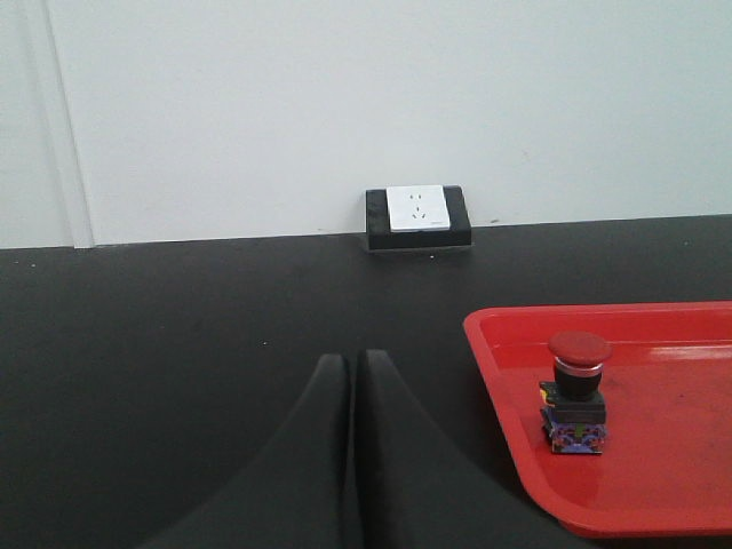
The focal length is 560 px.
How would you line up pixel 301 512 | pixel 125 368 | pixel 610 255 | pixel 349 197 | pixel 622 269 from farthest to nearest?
pixel 349 197 → pixel 610 255 → pixel 622 269 → pixel 125 368 → pixel 301 512

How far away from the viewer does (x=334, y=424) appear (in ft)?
0.297

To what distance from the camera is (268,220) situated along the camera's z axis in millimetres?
876

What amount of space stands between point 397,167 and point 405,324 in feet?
1.129

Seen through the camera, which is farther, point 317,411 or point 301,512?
point 317,411

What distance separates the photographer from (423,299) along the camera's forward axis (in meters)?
0.638

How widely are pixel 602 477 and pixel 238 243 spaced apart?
24.32 inches

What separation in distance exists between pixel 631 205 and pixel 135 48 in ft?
2.529

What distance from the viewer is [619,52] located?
81.2cm

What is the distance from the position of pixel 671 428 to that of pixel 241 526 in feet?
1.366

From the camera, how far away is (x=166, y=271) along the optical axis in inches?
29.78

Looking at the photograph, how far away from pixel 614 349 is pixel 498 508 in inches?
19.22

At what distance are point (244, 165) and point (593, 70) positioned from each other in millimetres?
525

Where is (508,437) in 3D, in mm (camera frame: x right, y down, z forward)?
(95, 116, 353)

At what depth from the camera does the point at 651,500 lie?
338 mm

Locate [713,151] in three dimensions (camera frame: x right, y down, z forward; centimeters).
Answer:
(54.1, -15.1, 86.6)

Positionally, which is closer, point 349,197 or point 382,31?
point 382,31

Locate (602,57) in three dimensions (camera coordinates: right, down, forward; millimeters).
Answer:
(351, -276, 814)

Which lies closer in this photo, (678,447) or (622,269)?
(678,447)

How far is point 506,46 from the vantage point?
80.5 centimetres

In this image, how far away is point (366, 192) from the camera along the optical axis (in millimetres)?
851

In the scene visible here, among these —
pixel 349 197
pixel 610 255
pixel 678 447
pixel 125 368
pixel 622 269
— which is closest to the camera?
pixel 678 447

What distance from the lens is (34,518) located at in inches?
13.83
